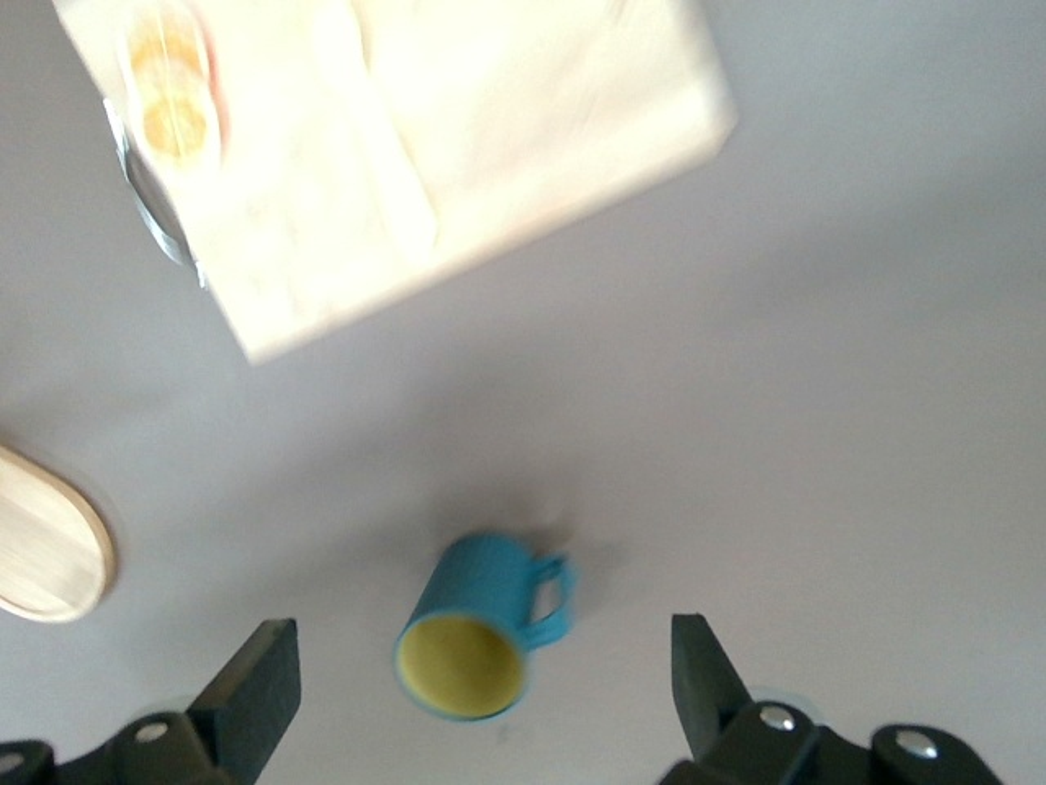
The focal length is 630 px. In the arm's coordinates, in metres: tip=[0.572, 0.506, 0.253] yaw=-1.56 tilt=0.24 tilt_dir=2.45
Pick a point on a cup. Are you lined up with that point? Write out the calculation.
Cup: pixel (469, 636)
Spot straight below the gripper: (568, 370)
Gap right in the image ≈ -0.050 m
Gap up in the image ≈ -0.142 m
Image right, in the arm's axes = (cos(yaw), sin(yaw)) = (cos(-1.56), sin(-1.56)) = (0.011, -1.000)
Image up, in the arm's axes = (-sin(yaw), cos(yaw)) = (1.000, 0.011)
Move = gap right × image right + gap up × image up = -0.050 × (0.011, -1.000) + (-0.142) × (1.000, 0.011) = (-0.143, 0.048) m
New position = tip + move = (0.572, 0.506) + (-0.143, 0.048) = (0.429, 0.554) m
Distance to move = √((-0.143)² + 0.048²) = 0.151 m
Lined up (within 0.02 m)? 0.151 ≥ 0.02, so no
